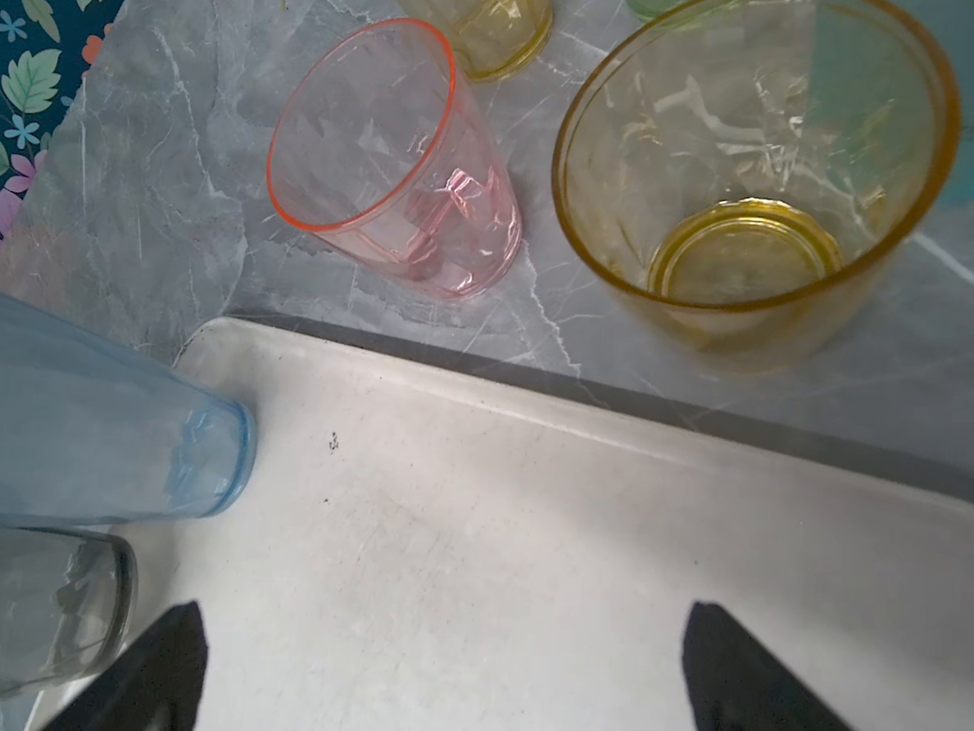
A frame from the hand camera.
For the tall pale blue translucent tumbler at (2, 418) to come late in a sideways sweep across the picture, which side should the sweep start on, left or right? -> right
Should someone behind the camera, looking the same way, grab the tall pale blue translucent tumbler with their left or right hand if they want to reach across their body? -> right
